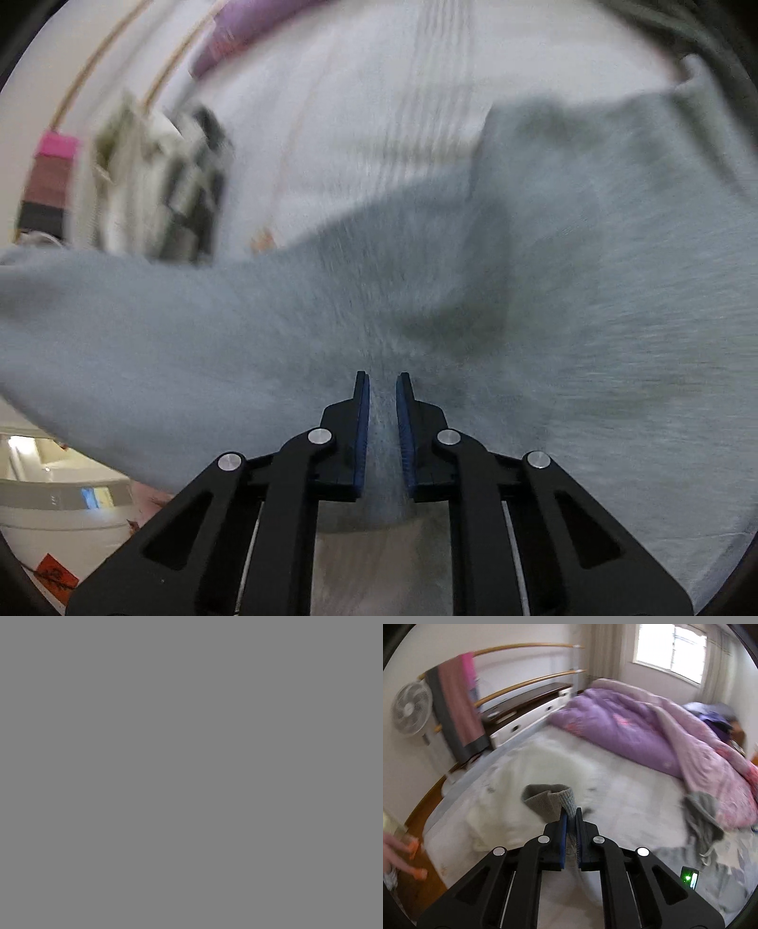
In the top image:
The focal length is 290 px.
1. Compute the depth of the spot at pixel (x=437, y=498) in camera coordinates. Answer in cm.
~6.6 centimetres.
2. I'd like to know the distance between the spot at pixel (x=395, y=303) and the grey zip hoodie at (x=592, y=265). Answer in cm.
~10.0 centimetres.
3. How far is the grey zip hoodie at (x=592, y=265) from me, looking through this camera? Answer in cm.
~10.5 centimetres.
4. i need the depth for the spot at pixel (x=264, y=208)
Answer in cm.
~22.7 centimetres.
